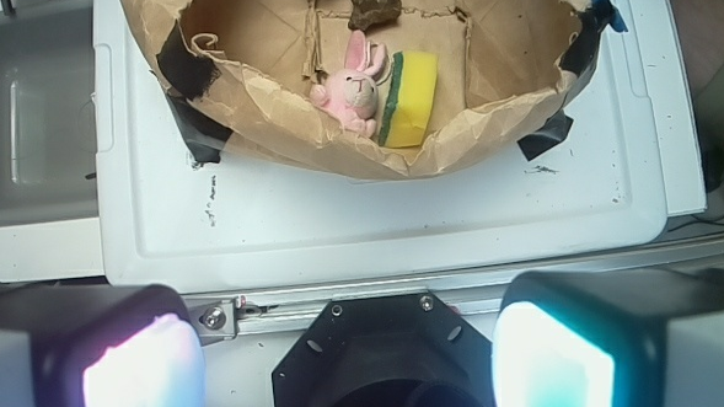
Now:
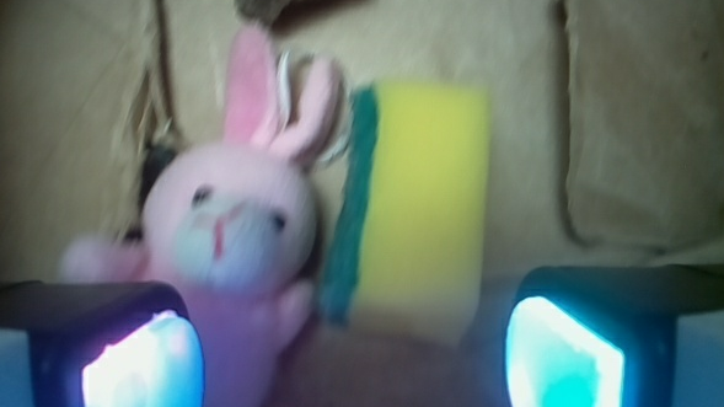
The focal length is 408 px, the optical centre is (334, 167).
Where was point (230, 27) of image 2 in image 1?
[345, 31]
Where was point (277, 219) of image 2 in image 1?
[372, 88]
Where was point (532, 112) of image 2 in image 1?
[456, 69]
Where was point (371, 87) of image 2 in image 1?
[401, 53]
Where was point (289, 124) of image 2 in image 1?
[369, 66]
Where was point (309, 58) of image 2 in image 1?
[376, 44]
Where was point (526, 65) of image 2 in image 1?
[454, 52]
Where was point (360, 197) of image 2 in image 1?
[397, 81]
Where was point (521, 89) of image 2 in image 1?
[452, 60]
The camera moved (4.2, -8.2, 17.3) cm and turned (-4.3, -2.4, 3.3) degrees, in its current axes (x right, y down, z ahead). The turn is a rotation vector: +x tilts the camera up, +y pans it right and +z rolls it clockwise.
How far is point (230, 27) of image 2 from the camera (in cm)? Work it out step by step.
Match in image 1: (345, 31)
Lens distortion: small
With the camera's turn undone = (345, 31) rotated by (4.3, 2.4, -3.3) degrees = (354, -5)
Parallax in x = 354 - 230 = 124 px
Pixels from centre = 354 - 334 = 20 px
Depth = (focal length × move right - pixels from centre × move ahead) / parallax = (408 × 4.2 - 20 × 17.3) / 124 = (1713.6 - 346) / 124 = 1367.6 / 124 = 11.0 cm
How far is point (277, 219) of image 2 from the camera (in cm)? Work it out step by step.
Match in image 1: (372, 88)
Lens distortion: small
With the camera's turn undone = (372, 88) rotated by (4.3, 2.4, -3.3) degrees = (385, 53)
Parallax in y = 53 - 219 = -166 px
Pixels from centre = 53 - 167 = -114 px
Depth = (focal length × move down - pixels from centre × move ahead) / parallax = (408 × (-8.2) - (-114) × 17.3) / (-166) = (-3345.6 - (-1972.2)) / (-166) = -1373.4 / (-166) = 8.3 cm
